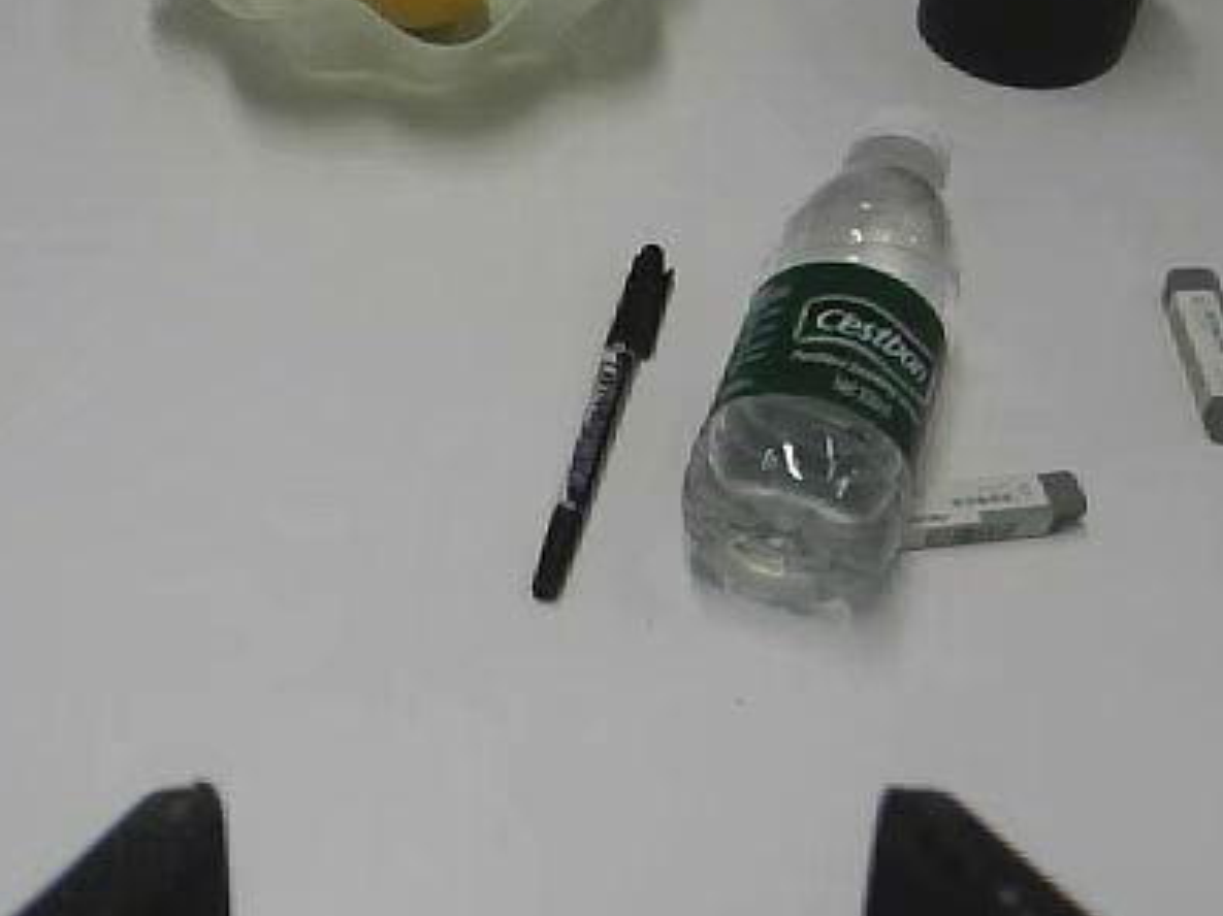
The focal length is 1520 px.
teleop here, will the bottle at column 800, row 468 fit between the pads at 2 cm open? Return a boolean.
False
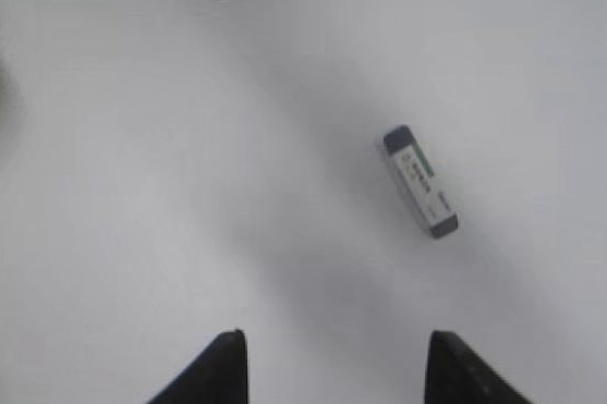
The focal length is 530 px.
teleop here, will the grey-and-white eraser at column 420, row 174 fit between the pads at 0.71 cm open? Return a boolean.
False
